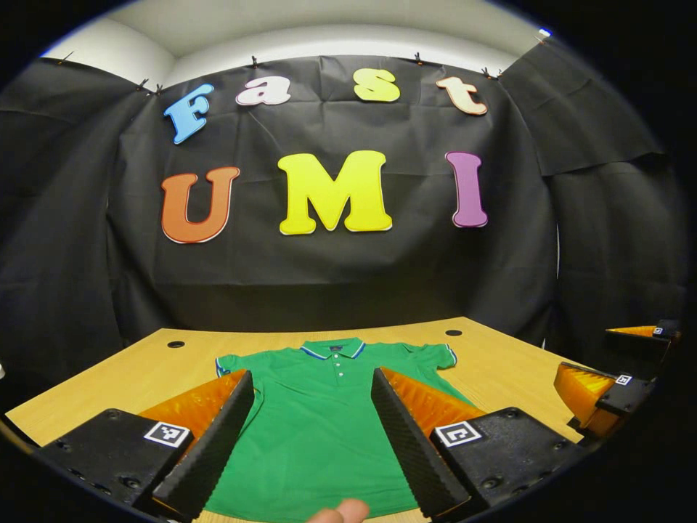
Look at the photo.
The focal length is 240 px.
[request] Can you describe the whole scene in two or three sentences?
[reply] A green polo shirt lies on a light wooden table, with a black and orange gripper's jaws reaching in from the bottom of the view. Black fabric hangs behind and around the table, with large colourful letters fixed to it. Part of another orange and black gripper shows at the right edge.
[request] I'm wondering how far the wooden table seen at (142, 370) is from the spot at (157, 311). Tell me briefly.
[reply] They're about 14.8 inches apart.
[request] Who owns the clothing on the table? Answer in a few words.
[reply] Can't tell from the photo.
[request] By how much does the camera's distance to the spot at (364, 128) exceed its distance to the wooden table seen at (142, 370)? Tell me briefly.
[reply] Looks like 14.6 inches.
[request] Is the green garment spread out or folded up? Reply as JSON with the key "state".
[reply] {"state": "spread out"}
